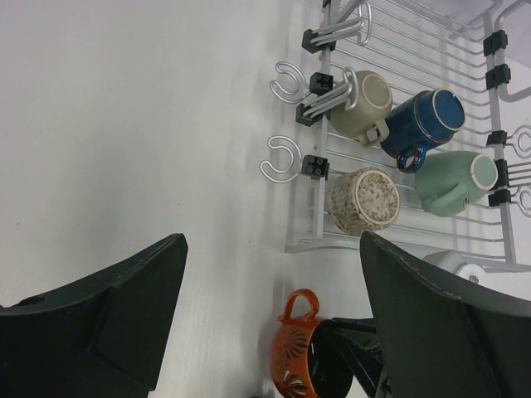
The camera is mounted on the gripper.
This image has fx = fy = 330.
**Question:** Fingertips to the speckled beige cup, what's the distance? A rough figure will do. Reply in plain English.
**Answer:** 8 inches from the fingertips.

